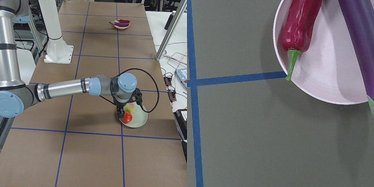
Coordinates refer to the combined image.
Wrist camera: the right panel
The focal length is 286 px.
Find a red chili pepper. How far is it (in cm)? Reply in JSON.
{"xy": [303, 5], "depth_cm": 38.6}
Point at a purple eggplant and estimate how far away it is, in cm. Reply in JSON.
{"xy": [367, 38], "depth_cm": 37.6}
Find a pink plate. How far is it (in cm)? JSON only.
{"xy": [334, 69], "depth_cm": 41.6}
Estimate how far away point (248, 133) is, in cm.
41.3
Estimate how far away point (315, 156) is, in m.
0.408
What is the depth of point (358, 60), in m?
0.385
